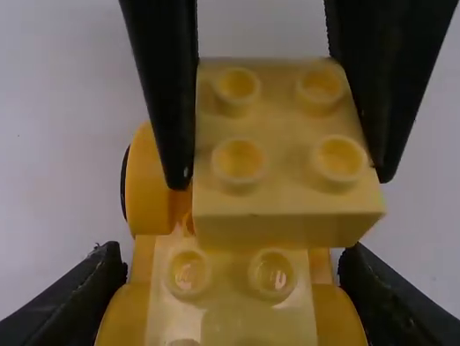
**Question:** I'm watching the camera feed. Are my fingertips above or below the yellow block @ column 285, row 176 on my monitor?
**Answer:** Below.

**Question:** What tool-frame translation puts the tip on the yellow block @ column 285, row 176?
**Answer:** 10 millimetres to the right, 39 millimetres up and 18 millimetres back.

